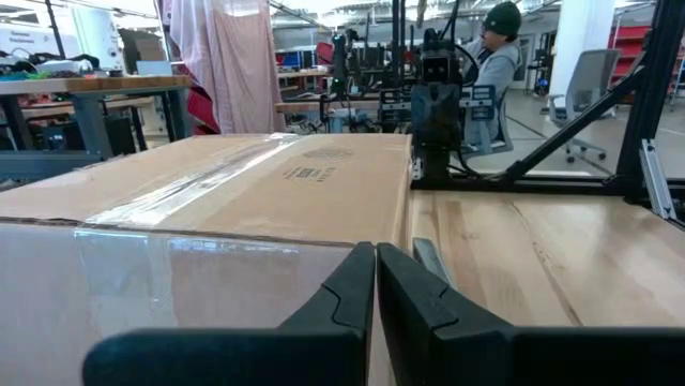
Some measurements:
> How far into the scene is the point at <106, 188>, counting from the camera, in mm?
263 mm
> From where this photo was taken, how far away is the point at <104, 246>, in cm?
19.3 cm
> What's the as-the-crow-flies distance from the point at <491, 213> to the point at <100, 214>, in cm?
59.5 cm
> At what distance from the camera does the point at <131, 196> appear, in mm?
241 mm
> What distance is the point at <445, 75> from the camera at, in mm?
579 mm
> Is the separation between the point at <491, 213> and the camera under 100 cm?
yes
